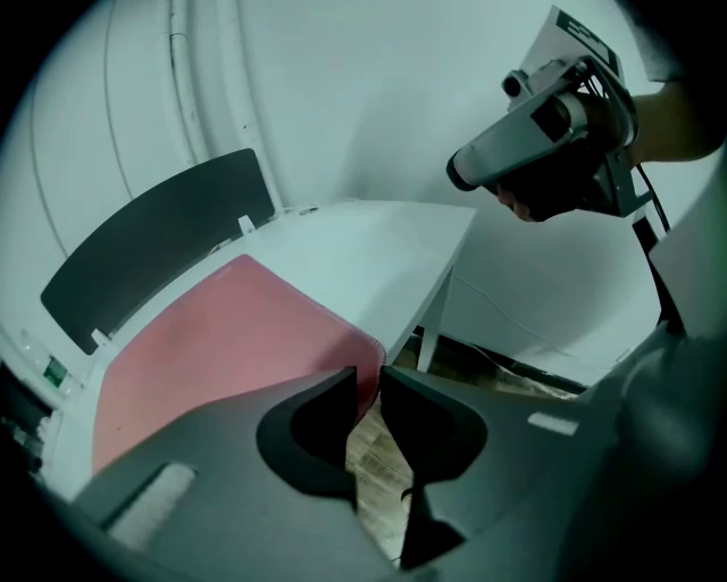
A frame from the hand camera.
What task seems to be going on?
Handling a mat with hand-held grippers
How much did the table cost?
Can't tell from the photo
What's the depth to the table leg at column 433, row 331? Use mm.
The camera sees the table leg at column 433, row 331 at a depth of 556 millimeters.
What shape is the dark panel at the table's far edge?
It is a long strip that looks curved in this wide-angle view.
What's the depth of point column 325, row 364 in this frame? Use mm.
From where the picture was taken, point column 325, row 364 is about 132 millimeters away.
